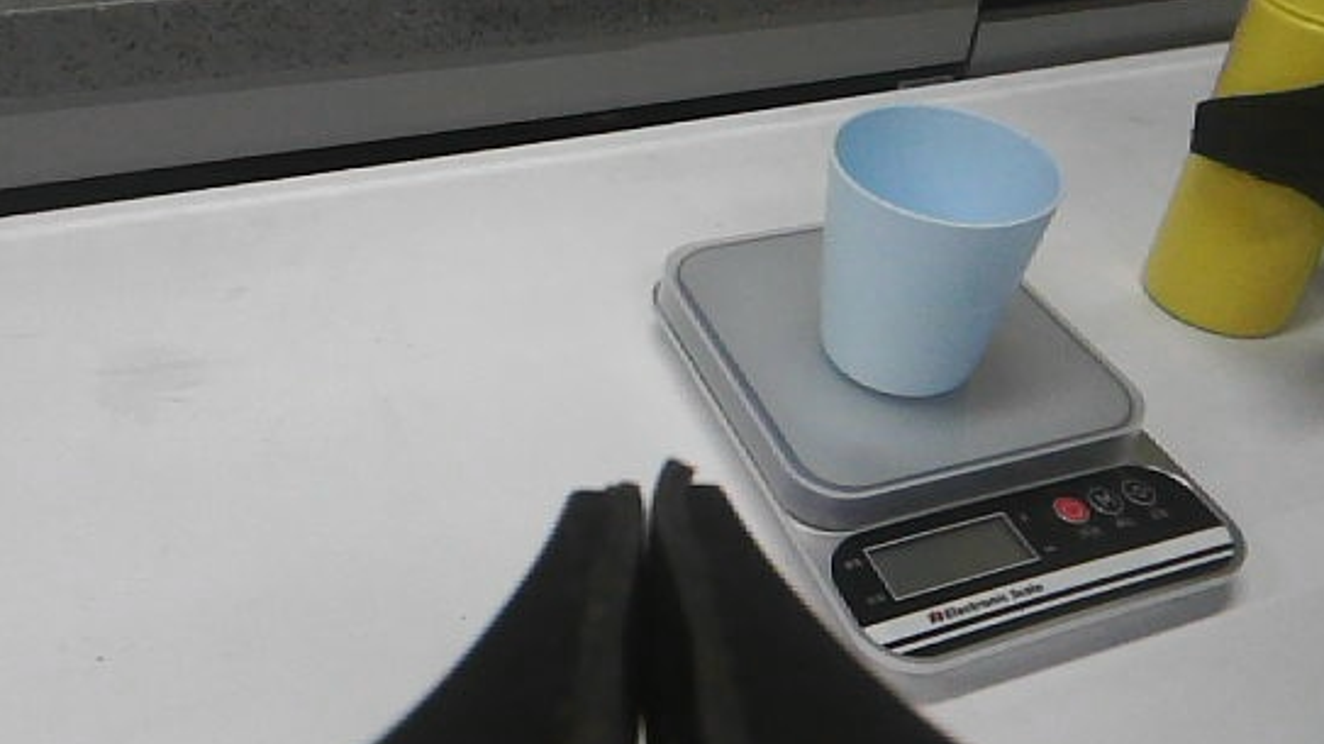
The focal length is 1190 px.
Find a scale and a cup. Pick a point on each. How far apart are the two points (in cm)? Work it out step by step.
Scale: pixel (1008, 513), depth ≈ 40.2 cm
Cup: pixel (898, 281), depth ≈ 38.5 cm
Offset across the image ≈ 8.7 cm
Depth offset = 40.2 − 38.5 = 1.7 cm
Distance = √(offset across the image² + depth offset²) = √(8.7² + 1.7²) = 8.9 cm
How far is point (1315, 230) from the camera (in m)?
0.489
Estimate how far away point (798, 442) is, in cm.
40.3
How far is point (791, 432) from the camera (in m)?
0.407
